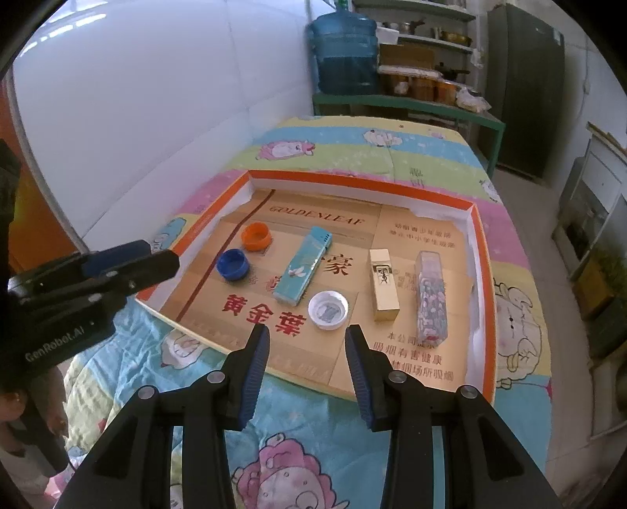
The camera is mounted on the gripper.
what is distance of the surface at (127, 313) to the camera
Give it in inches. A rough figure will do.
Looks like 8in.
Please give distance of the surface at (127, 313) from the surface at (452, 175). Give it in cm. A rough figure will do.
Just about 50cm.
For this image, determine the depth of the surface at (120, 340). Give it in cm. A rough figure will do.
Close to 19cm.
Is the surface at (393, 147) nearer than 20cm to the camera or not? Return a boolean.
False
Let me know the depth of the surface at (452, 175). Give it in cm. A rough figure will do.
The surface at (452, 175) sits about 33cm away.
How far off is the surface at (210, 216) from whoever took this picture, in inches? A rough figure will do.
I'd estimate 10in.
